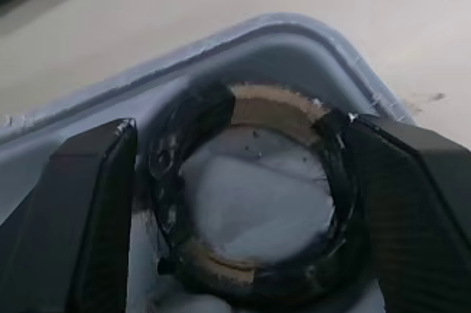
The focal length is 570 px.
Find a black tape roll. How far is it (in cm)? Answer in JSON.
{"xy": [331, 261], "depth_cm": 9.9}
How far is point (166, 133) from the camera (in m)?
0.113
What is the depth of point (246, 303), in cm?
9.7
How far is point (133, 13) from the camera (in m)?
0.161
